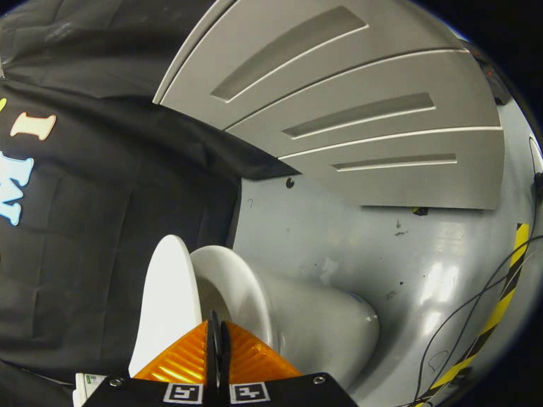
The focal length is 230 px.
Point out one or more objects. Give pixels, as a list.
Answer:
- seat [235,289]
- lid [167,301]

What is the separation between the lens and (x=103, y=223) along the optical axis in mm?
811

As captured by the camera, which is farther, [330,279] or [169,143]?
[169,143]

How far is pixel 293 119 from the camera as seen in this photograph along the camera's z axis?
0.279 m

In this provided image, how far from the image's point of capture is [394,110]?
0.201 metres

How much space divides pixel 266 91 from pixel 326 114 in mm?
75

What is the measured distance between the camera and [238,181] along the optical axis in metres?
1.198

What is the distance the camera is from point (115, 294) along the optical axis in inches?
29.74

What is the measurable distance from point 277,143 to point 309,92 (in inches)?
5.55

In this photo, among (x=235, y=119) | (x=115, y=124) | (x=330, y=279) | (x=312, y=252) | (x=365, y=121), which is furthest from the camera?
(x=115, y=124)

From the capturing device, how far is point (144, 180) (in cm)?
96.0

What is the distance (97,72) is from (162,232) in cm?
96.0

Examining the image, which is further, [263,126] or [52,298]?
[52,298]

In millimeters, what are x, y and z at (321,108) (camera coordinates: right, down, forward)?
(61, -124, 240)

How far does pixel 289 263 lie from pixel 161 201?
0.668 metres

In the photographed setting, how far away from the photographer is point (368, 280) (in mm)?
505

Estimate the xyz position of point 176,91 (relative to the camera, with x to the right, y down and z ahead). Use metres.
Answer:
(-0.110, -0.170, 0.244)

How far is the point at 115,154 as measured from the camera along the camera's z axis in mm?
905
